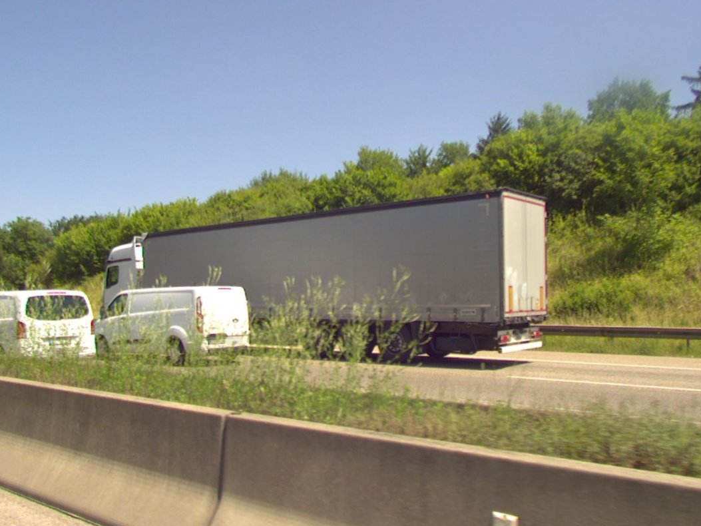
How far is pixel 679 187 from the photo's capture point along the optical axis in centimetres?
2765

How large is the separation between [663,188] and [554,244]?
11521 millimetres

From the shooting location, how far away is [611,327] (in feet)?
65.4

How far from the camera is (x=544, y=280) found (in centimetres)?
1518

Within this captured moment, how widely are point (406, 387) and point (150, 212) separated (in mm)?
38637

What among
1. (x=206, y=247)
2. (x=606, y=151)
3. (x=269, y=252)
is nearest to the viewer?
(x=269, y=252)

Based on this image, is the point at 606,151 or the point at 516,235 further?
the point at 606,151

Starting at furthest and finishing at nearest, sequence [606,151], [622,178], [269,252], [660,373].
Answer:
[606,151], [622,178], [269,252], [660,373]

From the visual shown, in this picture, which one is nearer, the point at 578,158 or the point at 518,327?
the point at 518,327

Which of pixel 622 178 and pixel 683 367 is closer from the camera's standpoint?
pixel 683 367

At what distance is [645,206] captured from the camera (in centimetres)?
2869

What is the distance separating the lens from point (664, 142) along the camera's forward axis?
28526 millimetres

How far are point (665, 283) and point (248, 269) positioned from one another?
14366 millimetres

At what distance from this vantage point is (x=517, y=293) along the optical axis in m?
14.9

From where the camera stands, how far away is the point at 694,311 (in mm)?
22444

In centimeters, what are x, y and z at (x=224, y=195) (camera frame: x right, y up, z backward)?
(-891, 463, -4653)

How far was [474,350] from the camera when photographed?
15.6 meters

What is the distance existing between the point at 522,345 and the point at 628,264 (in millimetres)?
10793

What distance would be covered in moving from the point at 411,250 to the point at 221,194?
32.6 m

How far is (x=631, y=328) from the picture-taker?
1968cm

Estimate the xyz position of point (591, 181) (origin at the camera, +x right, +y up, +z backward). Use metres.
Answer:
(10.56, 3.45, -30.42)

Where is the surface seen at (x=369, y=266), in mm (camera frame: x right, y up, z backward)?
(464, -103, -17254)

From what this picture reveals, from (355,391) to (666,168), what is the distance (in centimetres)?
1763
